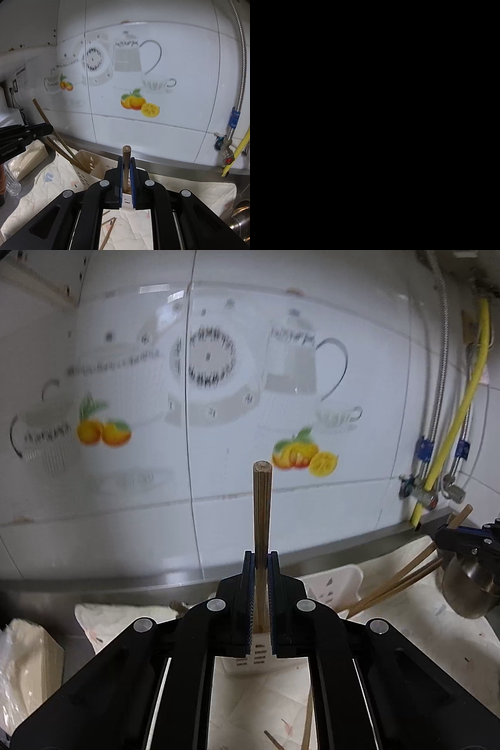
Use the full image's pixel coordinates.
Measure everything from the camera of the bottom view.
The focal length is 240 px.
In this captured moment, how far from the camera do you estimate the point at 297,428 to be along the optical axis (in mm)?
272

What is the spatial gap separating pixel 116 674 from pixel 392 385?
408 millimetres

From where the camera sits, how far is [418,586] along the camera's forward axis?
1.319 ft

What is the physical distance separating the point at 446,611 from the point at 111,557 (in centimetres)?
61.6

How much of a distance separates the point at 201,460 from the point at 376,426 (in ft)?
0.831

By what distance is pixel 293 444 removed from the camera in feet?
0.925

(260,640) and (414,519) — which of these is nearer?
(260,640)

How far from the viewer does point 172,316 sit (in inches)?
6.86

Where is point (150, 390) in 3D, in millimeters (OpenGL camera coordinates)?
(-101, 110, -206)

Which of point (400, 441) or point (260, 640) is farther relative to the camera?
point (400, 441)

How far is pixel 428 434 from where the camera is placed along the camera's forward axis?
31.1 cm

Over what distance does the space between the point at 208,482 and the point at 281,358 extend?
6.54 inches

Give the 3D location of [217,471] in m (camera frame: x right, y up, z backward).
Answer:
(-0.037, 0.033, -0.270)

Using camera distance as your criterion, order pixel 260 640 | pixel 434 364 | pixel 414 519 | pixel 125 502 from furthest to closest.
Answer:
pixel 414 519
pixel 434 364
pixel 125 502
pixel 260 640

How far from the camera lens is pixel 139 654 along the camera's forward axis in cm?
4.9

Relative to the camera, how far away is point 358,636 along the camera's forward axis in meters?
0.063

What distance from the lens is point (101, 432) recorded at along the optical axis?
0.209 meters

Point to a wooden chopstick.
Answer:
(261, 511)

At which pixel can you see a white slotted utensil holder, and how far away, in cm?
(340, 582), 29.7 cm
